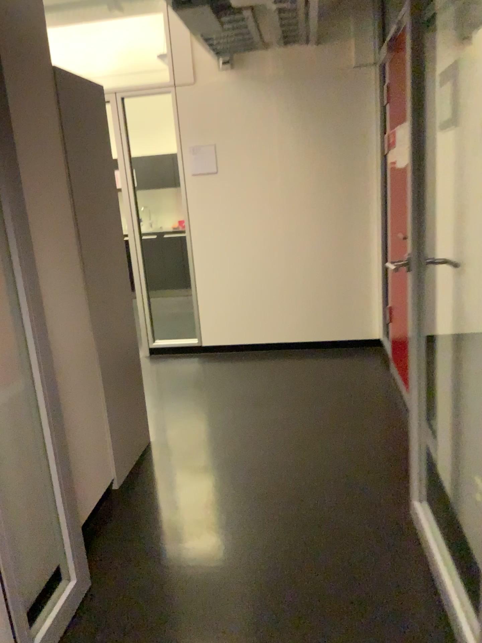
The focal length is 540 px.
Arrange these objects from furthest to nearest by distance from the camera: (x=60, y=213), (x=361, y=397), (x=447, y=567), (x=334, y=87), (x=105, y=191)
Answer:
(x=334, y=87)
(x=361, y=397)
(x=105, y=191)
(x=60, y=213)
(x=447, y=567)

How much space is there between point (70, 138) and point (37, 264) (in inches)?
28.5

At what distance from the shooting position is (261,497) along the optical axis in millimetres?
2391

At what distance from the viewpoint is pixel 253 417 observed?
3250 millimetres

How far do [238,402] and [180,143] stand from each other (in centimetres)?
210

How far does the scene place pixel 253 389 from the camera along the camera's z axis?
3699 mm

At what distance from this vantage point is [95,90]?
99.1 inches

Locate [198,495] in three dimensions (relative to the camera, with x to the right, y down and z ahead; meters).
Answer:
(-0.19, 0.82, 2.45)

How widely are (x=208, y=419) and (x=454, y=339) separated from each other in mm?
1713

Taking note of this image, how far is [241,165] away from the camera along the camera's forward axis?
420 centimetres

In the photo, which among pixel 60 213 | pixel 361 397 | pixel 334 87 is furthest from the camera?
pixel 334 87

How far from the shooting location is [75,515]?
1.96 metres

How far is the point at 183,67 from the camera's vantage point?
4.06 meters

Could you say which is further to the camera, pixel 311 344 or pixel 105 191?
pixel 311 344

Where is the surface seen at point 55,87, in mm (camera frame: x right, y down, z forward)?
(-767, -940, 2230)

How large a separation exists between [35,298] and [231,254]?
9.18 feet

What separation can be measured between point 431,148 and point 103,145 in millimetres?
1516

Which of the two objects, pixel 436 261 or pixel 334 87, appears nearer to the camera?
pixel 436 261

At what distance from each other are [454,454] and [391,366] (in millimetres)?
1503

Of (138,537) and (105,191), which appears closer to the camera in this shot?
(138,537)

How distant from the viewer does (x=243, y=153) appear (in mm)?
4176

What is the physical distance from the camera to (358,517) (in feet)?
7.19

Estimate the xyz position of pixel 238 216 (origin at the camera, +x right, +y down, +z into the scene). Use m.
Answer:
(-0.01, -0.79, 4.30)
